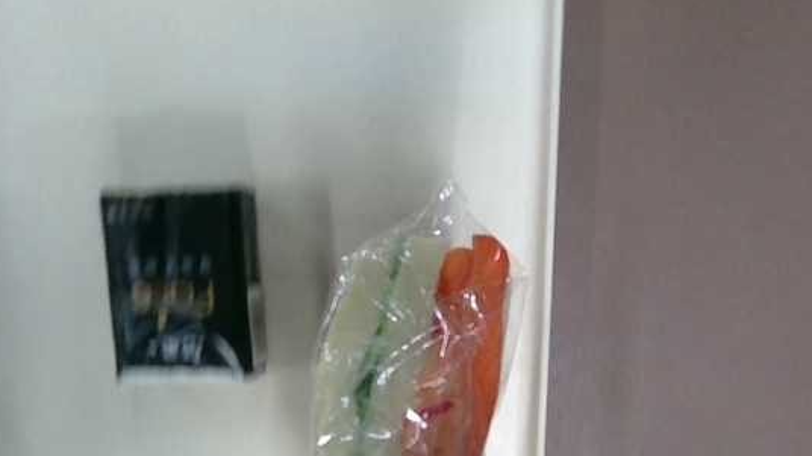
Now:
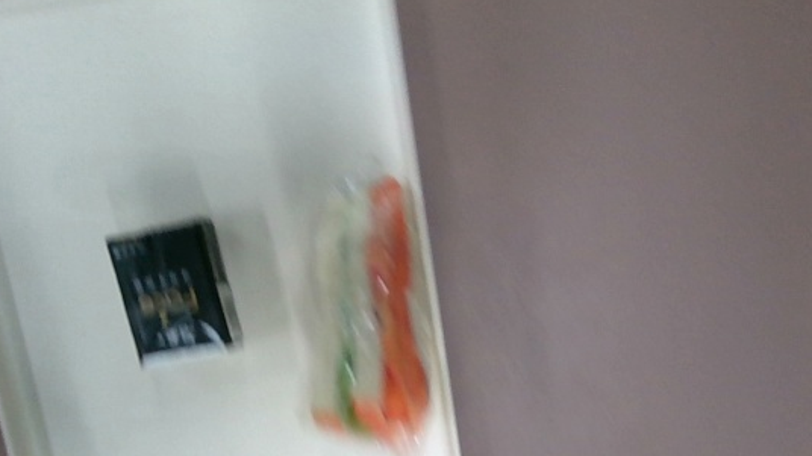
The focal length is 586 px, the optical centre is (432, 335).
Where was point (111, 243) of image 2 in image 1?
[107, 198]
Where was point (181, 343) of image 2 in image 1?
[180, 357]
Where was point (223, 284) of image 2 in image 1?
[255, 285]
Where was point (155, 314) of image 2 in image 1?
[150, 310]
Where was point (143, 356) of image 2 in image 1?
[122, 367]
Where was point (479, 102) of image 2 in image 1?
[649, 98]
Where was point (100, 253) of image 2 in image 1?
[89, 211]
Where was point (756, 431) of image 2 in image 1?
out of view
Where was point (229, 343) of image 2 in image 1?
[248, 369]
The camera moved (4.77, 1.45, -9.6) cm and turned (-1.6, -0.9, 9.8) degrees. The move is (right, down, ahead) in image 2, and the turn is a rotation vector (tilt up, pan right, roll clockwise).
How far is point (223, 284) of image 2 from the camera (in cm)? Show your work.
Same point in image 1: (255, 285)
Lens distortion: small
Corrected for the turn = (255, 285) rotated by (1.6, 0.9, -9.8) degrees = (257, 299)
Parallax in x = 257 − 223 = 34 px
Pixels from centre = 257 − 432 = -175 px
Depth = (focal length × move right − pixels from centre × move ahead) / parallax = (586 × 4.77 − (-175) × (-9.6)) / 34 = (2795.22 − 1680) / 34 = 1115.22 / 34 = 32.8 cm
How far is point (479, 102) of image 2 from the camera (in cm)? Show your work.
Same point in image 1: (649, 98)
Lens distortion: small
Corrected for the turn = (649, 98) rotated by (1.6, 0.9, -9.8) degrees = (616, 42)
Parallax in x = 616 − 479 = 137 px
Pixels from centre = 616 − 432 = 184 px
Depth = (focal length × move right − pixels from centre × move ahead) / parallax = (586 × 4.77 − 184 × (-9.6)) / 137 = (2795.22 − (-1766.4)) / 137 = 4561.62 / 137 = 33.3 cm
